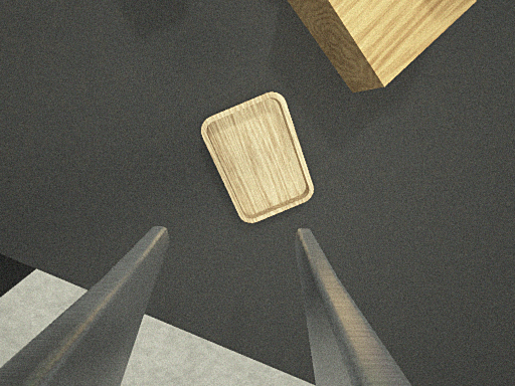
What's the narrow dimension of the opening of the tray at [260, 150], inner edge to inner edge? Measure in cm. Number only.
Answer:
6.4
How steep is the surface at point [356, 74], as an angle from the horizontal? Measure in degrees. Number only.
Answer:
90
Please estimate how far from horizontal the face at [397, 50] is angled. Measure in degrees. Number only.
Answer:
0
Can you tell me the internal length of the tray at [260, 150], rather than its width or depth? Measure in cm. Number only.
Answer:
9.1
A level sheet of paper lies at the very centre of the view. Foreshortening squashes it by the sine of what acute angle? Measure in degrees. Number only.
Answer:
71
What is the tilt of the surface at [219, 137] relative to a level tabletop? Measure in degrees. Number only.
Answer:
0
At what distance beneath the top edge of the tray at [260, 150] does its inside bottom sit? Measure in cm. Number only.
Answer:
1.0
